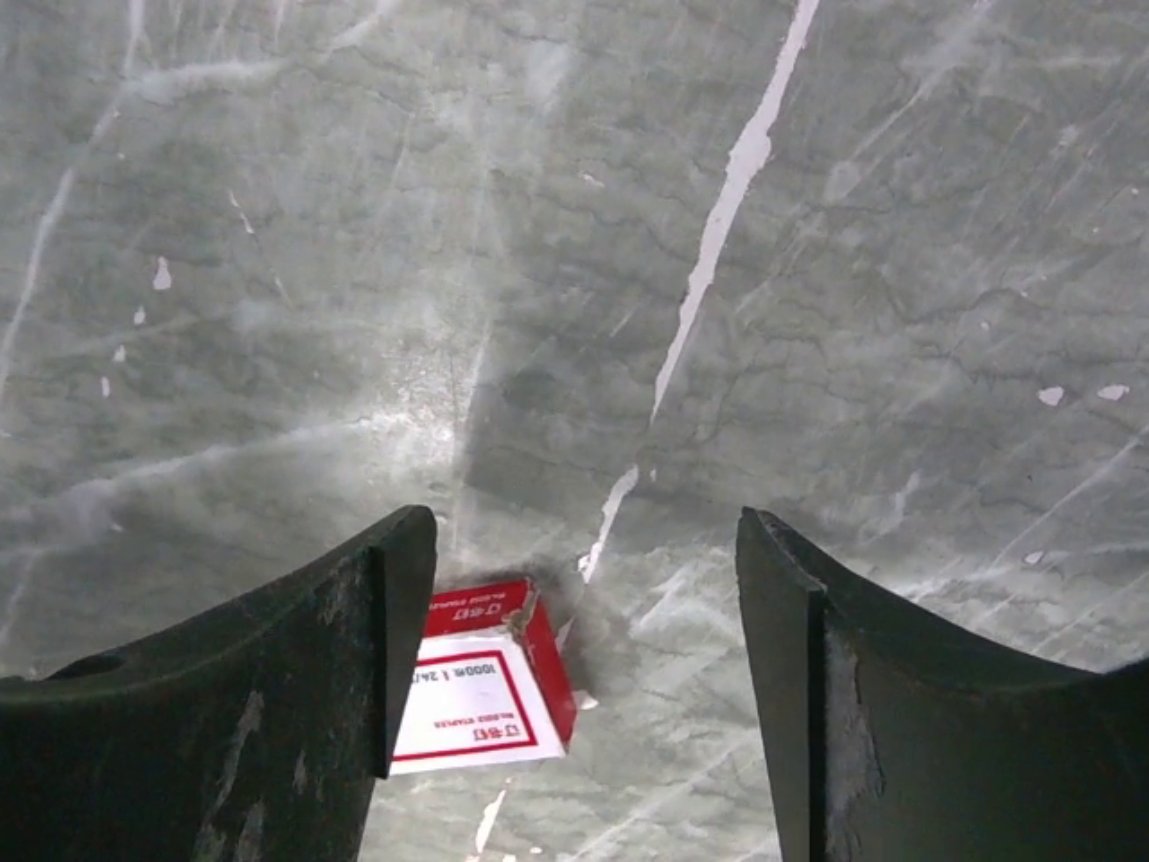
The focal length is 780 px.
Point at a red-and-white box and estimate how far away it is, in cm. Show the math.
Position in the image: (491, 710)
Endpoints: (467, 589), (486, 764)
Span in pixels = √((486 - 467)² + (764 - 589)²) = 176 px
Physical span ≈ 4.0 cm
Depth = focal length × physical span / span in pixels = 780 × 4.0 / 176 = 17.7 cm
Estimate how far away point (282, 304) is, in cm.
15.3
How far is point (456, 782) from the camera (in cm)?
20.0
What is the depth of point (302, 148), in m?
0.14
